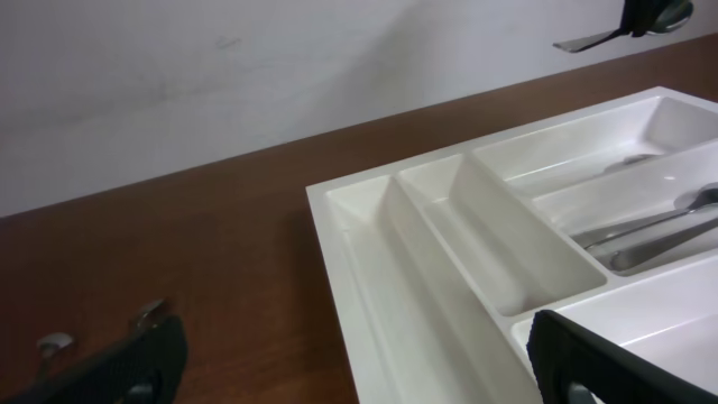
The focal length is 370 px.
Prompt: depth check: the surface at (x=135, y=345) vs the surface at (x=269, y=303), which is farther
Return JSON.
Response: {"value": "surface at (x=269, y=303)"}

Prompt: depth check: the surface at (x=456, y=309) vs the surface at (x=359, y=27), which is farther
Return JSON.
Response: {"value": "surface at (x=359, y=27)"}

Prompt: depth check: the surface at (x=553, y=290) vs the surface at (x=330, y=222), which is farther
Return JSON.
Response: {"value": "surface at (x=330, y=222)"}

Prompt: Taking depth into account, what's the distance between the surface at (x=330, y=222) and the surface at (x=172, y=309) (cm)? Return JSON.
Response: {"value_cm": 17}

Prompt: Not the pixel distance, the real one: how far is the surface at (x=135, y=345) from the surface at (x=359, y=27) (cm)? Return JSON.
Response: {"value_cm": 56}

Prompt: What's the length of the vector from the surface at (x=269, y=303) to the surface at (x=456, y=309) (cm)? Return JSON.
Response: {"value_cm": 16}

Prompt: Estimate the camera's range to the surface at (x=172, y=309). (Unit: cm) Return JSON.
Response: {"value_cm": 34}

